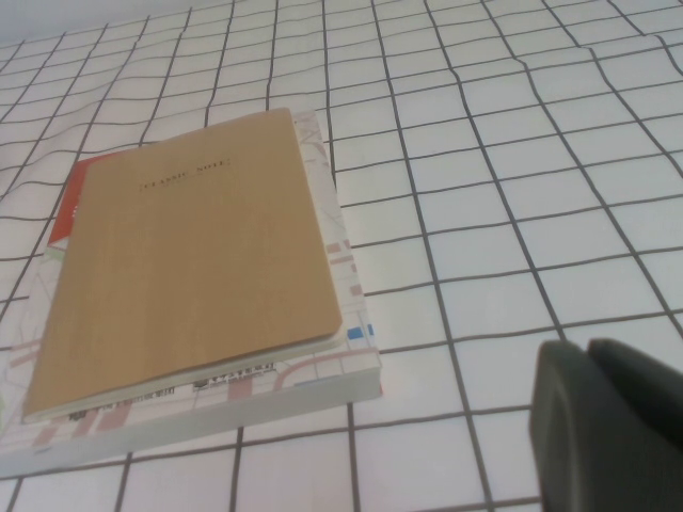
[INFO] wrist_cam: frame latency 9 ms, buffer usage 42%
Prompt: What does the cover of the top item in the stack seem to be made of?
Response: Brown paper or thin card

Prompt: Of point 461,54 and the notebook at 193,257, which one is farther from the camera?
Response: Point 461,54.

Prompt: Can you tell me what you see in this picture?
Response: I see a tan notebook lying on top of a thicker book with a patterned cover, on a white surface with dark grid lines, with part of a dark gripper at the lower right.

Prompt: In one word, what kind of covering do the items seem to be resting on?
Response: Cloth

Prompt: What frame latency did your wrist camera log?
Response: 9 ms

